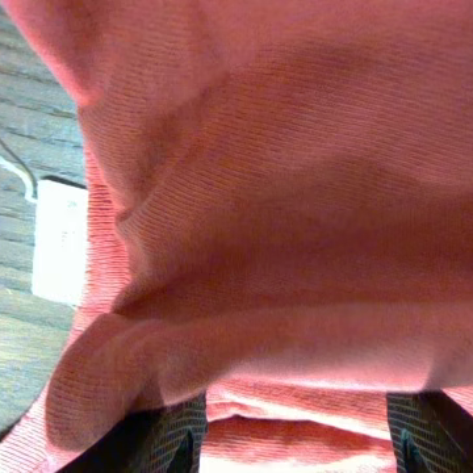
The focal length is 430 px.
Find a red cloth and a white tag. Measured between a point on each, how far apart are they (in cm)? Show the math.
Red cloth: at (402, 176), depth ≈ 8.3 cm
White tag: at (61, 248), depth ≈ 9.4 cm
Gap in the image plane ≈ 7.4 cm
Depth gap = 9.4 − 8.3 = 1.1 cm
Distance = √(gap in the image plane² + depth gap²) = √(7.4² + 1.1²) = 7.5 cm
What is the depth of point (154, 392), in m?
0.078
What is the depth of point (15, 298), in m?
0.101
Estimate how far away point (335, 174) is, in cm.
8.2
